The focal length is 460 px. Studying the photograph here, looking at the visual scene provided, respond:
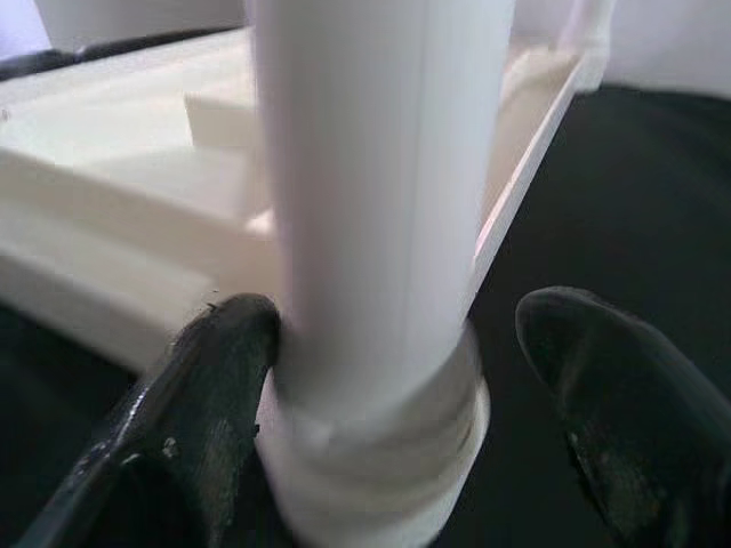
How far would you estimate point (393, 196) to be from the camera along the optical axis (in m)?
0.064

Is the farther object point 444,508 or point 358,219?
point 444,508

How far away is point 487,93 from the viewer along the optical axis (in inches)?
2.48

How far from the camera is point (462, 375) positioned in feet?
0.304

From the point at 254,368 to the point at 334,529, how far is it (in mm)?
41

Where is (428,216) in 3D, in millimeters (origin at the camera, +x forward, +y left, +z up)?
(66, -9, 7)

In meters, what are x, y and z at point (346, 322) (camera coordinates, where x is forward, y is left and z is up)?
(0.078, 0.003, -0.009)

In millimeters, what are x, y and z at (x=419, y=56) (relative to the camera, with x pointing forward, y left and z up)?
(57, -7, 26)

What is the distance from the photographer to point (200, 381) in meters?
0.067

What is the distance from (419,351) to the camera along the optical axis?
80 millimetres

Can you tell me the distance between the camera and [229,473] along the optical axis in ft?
0.236

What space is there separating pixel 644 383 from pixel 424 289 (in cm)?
3.5

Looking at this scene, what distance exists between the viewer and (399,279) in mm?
71

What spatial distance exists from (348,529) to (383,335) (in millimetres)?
45

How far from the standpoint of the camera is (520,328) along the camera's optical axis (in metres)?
0.094

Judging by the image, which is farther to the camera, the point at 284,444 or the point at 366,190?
the point at 284,444

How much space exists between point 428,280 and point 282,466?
54mm

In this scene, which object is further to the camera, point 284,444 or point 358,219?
point 284,444

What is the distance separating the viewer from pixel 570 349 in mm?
82

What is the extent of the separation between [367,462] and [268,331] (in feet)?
0.104

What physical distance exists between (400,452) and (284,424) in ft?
0.077
